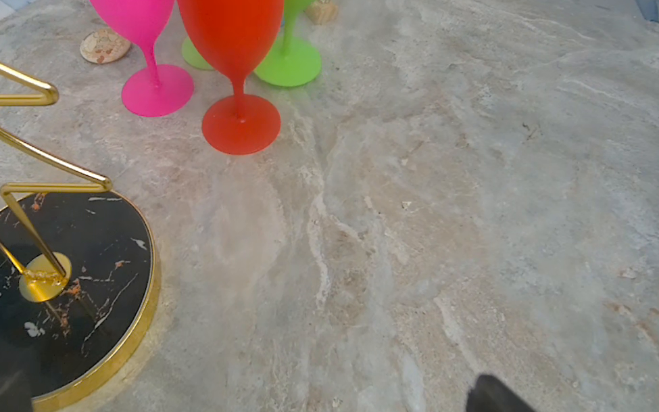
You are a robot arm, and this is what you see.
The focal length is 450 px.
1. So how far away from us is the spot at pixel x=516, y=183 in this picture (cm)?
41.2 cm
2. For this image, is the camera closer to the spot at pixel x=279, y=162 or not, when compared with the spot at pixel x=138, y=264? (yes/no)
No
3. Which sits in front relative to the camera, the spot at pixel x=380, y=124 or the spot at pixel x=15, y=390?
The spot at pixel x=15, y=390
